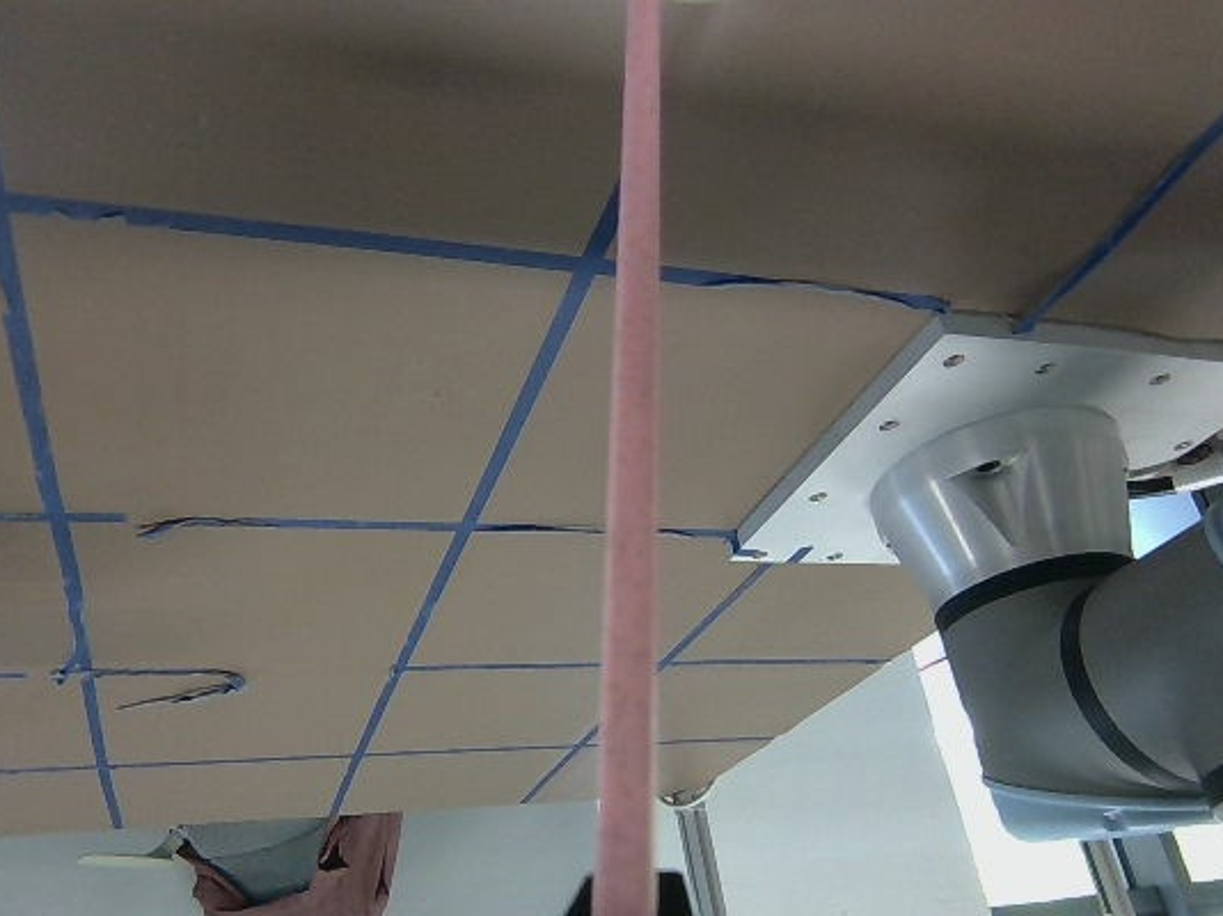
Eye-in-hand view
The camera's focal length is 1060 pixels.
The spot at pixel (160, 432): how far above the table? 0.000 metres
